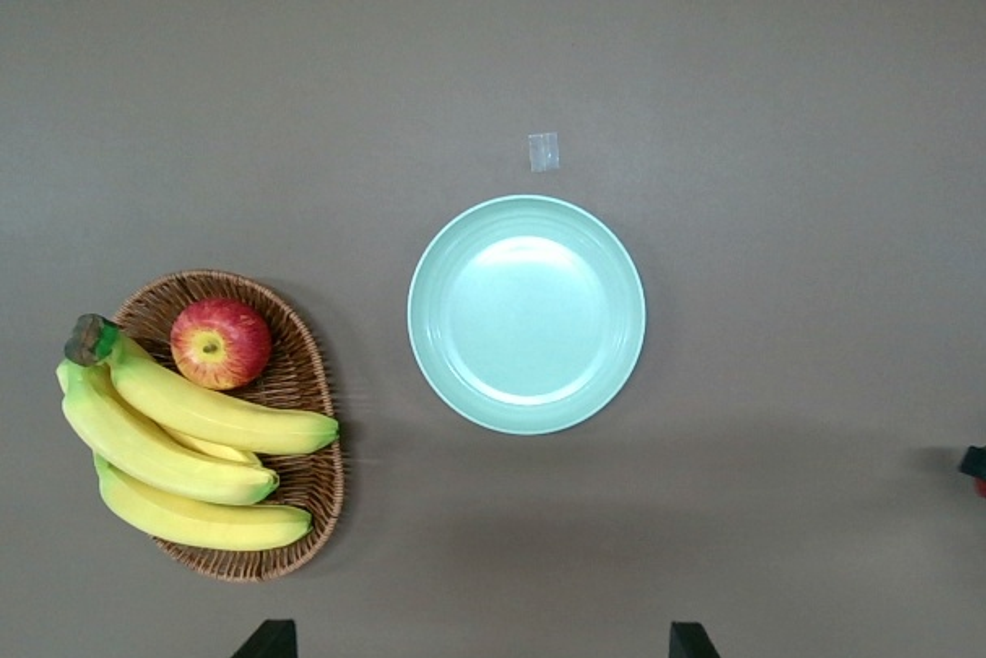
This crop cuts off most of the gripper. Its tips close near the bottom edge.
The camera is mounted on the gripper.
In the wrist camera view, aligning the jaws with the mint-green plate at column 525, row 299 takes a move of 1.0 centimeters to the right and 11.2 centimeters up.
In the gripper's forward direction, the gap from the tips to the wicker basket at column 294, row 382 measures 40.2 centimeters.
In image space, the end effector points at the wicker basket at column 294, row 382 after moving up.
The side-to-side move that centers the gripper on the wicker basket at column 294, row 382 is 19.6 centimeters to the left.
